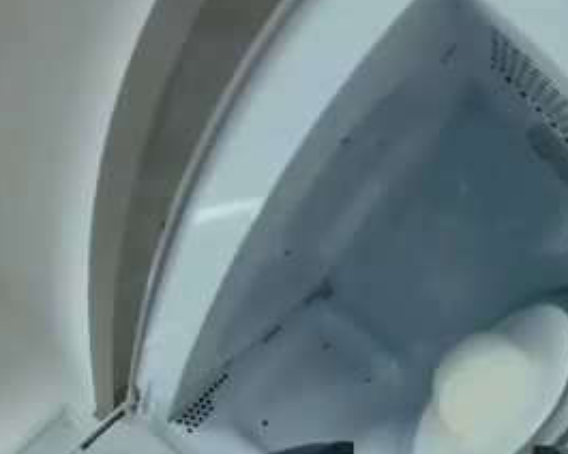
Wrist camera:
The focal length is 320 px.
which nearer pixel (380, 279) vs pixel (256, 112):
Pixel (256, 112)
pixel (284, 375)–pixel (320, 277) distance:
12.1 cm
pixel (320, 232) depth:
30.5 cm
Euclidean pixel (536, 418)–pixel (258, 401):
21.7 cm
range to pixel (284, 375):
29.6 cm
est. distance pixel (320, 232) to pixel (256, 112):
19.7 cm
